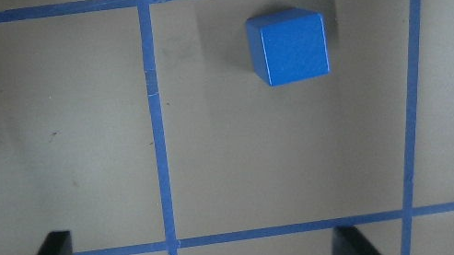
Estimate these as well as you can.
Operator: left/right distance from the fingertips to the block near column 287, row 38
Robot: right 79 mm
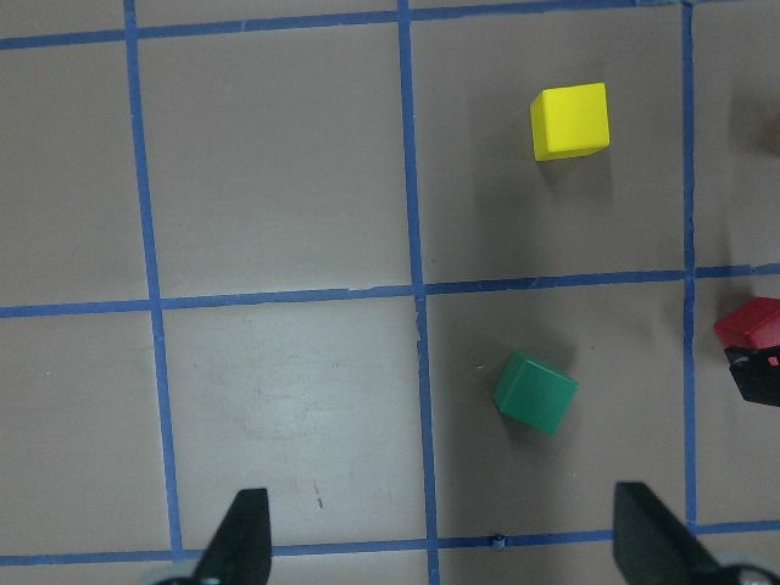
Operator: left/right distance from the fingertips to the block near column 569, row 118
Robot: right 123 mm
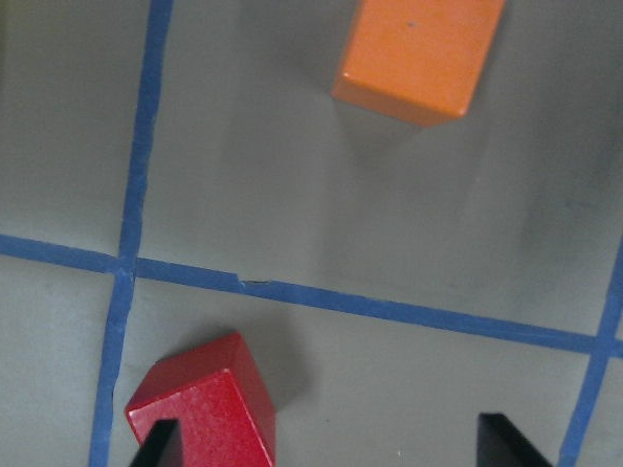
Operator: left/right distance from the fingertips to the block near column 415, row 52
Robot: right 34 mm
